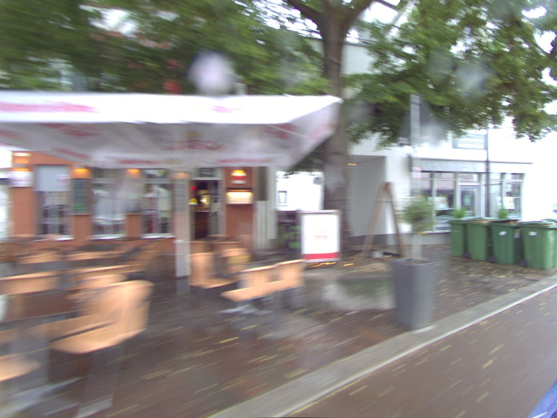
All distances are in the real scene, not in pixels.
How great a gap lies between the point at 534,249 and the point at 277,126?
271 inches

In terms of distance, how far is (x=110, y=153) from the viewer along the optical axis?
7.30 meters

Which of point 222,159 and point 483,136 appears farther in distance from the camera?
point 483,136

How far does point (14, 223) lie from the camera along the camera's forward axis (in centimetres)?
947

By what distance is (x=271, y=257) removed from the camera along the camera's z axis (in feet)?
22.9

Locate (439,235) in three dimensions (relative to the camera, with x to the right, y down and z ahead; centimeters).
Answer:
(599, 94, 1255)

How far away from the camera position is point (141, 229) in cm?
994

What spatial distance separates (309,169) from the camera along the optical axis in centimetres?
741

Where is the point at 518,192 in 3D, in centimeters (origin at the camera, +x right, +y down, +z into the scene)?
(1010, -65, 1408)

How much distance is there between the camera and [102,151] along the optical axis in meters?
7.21

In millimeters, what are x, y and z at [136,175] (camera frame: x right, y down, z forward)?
(-3950, -906, 9874)

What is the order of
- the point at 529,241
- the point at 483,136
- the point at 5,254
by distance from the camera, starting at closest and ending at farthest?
the point at 5,254
the point at 529,241
the point at 483,136

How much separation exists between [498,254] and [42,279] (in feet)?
39.7

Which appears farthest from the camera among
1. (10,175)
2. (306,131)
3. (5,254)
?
(10,175)

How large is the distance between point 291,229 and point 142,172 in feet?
19.1

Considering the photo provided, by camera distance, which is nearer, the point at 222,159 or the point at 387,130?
the point at 222,159

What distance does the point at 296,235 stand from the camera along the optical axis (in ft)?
18.4

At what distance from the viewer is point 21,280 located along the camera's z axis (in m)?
9.45

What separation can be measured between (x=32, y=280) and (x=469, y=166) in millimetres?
14424

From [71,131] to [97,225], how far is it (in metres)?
5.00

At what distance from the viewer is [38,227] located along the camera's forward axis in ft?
31.6

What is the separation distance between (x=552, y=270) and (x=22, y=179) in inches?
523

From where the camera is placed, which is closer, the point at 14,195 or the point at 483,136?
the point at 14,195
